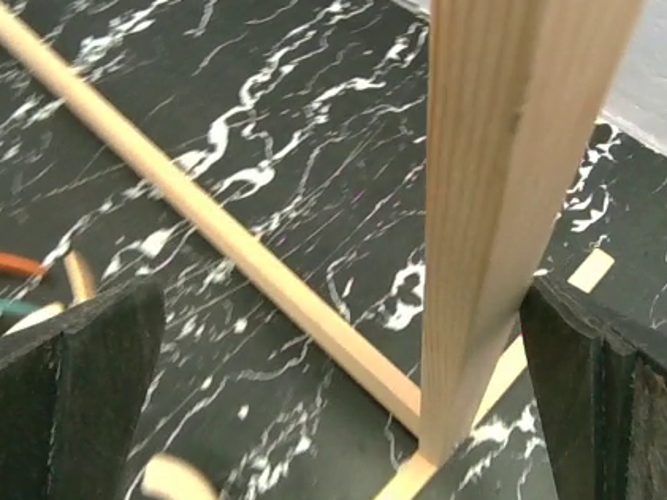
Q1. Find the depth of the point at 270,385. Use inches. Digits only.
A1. 13.6

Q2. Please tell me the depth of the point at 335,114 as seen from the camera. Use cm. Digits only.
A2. 42.4

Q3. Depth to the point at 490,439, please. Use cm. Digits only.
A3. 32.1

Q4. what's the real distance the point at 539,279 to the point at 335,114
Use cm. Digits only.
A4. 30.8

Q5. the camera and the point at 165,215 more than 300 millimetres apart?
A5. Yep

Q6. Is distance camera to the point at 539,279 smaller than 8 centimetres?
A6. Nope

